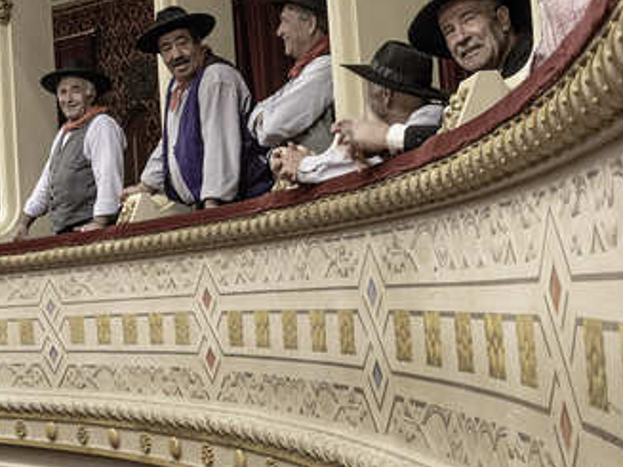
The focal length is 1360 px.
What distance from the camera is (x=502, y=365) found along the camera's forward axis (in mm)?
3008

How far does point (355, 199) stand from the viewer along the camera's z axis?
4019 millimetres

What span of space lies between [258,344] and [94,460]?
215cm

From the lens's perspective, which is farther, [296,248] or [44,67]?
[44,67]

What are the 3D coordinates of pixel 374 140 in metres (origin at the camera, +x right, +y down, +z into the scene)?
(0.18, -0.27, 3.92)

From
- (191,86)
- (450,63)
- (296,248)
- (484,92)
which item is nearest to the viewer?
(484,92)

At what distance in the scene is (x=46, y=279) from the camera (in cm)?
724

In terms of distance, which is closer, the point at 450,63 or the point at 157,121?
the point at 450,63

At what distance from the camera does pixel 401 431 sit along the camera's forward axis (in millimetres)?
3991

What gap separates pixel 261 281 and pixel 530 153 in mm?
2831

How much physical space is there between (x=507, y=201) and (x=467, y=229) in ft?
1.18

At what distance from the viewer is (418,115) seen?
388cm

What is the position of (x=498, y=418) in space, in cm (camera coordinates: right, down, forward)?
(41, 41, 310)

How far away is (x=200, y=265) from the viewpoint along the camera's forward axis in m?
5.80

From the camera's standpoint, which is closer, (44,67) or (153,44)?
(153,44)

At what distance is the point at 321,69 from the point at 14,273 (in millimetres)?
2640

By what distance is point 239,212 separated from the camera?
520 cm

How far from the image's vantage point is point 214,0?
802 centimetres

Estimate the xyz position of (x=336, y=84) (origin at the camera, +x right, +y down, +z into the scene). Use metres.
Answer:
(0.10, -0.60, 5.52)

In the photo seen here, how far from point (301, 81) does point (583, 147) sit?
3445mm

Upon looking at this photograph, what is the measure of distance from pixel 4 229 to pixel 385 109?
5247mm

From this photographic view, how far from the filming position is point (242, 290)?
5402 millimetres

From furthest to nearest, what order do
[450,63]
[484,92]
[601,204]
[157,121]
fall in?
[157,121] > [450,63] > [484,92] > [601,204]
